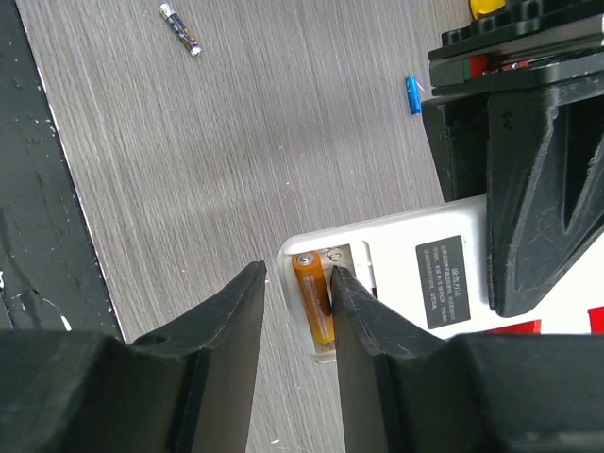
**Grasp planning: width of the dark label?
[A] 32 millimetres
[B] 17 millimetres**
B

**Please tell me whether the black battery near <180, 28> or the remote control is farther from the camera.
[A] the remote control
[B] the black battery**
B

**I'd like to know the distance between the remote control near <415, 265> and the orange battery near <313, 300>.
[A] 11 millimetres
[B] 39 millimetres
[C] 20 millimetres**
B

**What distance is the dark label from the camera at?
[A] 134 millimetres
[B] 36 millimetres
[C] 70 millimetres
[D] 259 millimetres**
A

